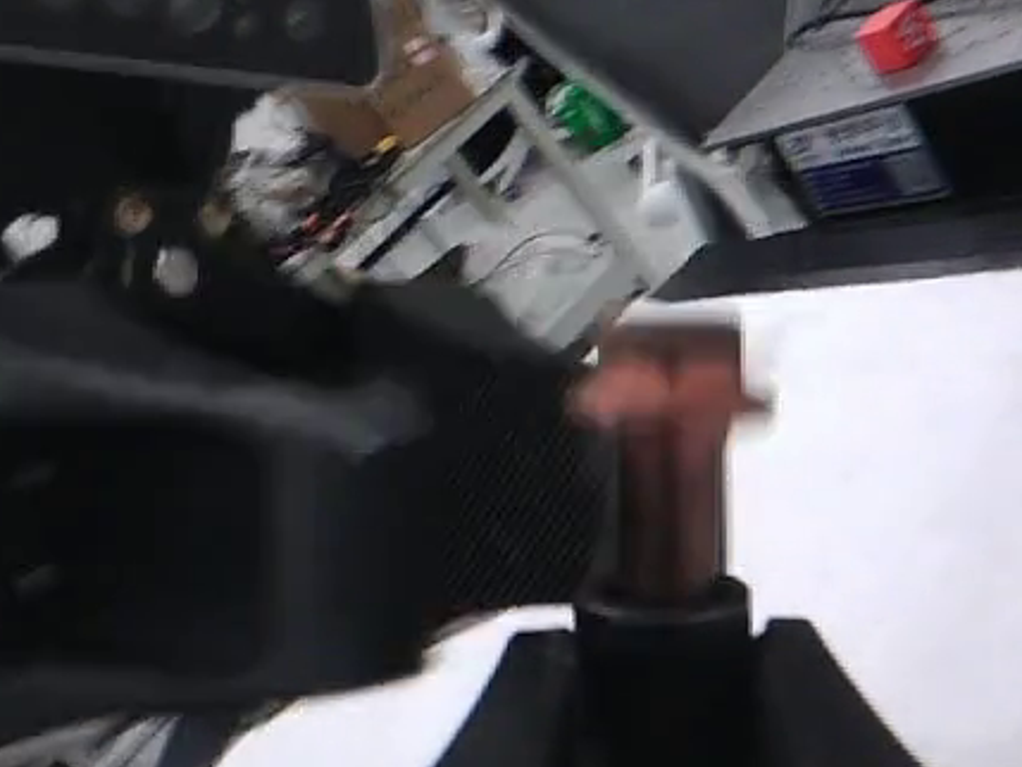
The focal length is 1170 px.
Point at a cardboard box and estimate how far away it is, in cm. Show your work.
Position in the image: (420, 94)
Edge pixels: (334, 139), (437, 36)
Span in the image = sqrt((437 - 334)^2 + (139 - 36)^2) = 146 px
True span ≈ 34.4 cm
Distance = focal length * true span / span in the image = 1170 * 34.4 / 146 = 275.7 cm
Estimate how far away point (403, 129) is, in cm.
262.4
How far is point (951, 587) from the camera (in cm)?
45.4
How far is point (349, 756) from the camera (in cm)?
62.3
